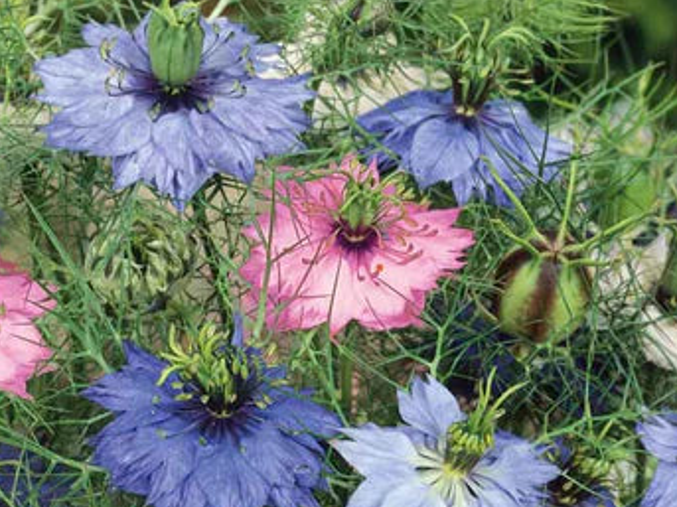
Give the depth of the flower with green center at x=447, y=484 relative to the camera.
14.9 inches
Give me the range from the camera to the dark blue flower at x=178, y=115.
15.4 inches
Tell me how long the dark blue flower at x=178, y=115 is, end to end.
1.8 inches
